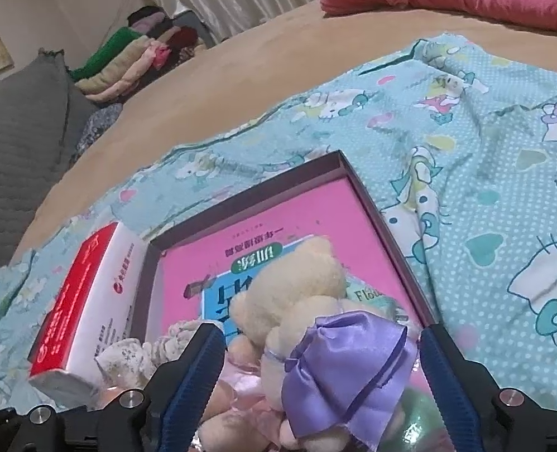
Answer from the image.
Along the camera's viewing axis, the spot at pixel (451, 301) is 18 cm out.
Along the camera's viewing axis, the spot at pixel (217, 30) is 242 cm out.
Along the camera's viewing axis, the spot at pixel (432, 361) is 9 cm out.
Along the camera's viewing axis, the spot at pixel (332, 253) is 16 cm out.
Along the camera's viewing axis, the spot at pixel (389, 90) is 43 cm out.
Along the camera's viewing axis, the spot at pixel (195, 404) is 9 cm out.
